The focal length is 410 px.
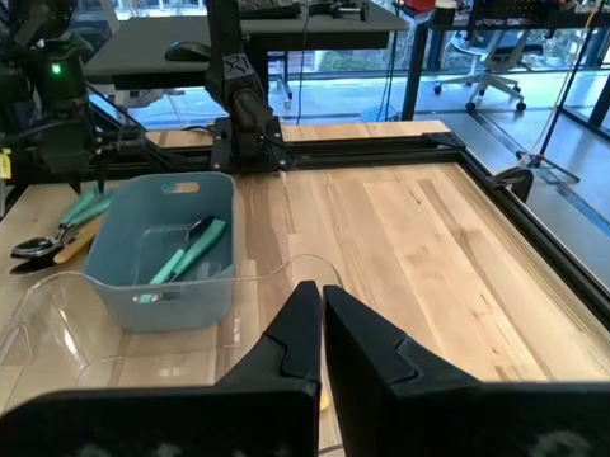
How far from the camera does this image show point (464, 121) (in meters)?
3.061

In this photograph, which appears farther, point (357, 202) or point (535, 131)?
point (535, 131)

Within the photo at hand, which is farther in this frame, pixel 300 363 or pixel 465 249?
pixel 465 249

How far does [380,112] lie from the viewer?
9.941ft

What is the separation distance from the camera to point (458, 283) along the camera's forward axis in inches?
19.29

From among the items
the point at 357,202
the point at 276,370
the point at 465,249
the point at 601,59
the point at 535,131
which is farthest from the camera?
the point at 601,59

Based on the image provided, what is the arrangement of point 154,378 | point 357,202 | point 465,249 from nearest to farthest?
point 154,378 → point 465,249 → point 357,202

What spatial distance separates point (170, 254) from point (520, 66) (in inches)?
149.06

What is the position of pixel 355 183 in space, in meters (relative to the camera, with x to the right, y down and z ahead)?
(0.081, -0.073, 0.670)

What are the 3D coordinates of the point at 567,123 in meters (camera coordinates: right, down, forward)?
(1.942, -0.777, 3.093)

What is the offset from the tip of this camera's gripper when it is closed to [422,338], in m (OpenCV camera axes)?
(0.113, 0.094, 0.316)

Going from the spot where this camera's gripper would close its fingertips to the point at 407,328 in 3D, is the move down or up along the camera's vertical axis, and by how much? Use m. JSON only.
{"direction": "down", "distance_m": 0.086}

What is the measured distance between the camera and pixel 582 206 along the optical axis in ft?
7.234

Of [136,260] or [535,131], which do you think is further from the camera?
[535,131]

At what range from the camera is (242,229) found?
568 mm

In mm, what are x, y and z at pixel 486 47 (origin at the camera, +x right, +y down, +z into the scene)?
(1337, -1341, 3071)

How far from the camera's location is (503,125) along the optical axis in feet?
9.866

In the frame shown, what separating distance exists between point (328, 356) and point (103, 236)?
41.3cm

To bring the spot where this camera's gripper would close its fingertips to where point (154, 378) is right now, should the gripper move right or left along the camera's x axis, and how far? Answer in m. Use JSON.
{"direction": "left", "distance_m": 0.148}

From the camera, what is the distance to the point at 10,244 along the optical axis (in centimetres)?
52.9

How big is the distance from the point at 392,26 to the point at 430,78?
9.504 feet

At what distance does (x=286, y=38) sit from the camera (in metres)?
0.965

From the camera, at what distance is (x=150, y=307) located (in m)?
0.386

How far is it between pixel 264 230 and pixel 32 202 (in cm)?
36.6

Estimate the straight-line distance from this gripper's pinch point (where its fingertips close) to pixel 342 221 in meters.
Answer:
0.480

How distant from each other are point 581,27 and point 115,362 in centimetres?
266.3

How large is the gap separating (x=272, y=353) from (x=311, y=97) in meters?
3.371
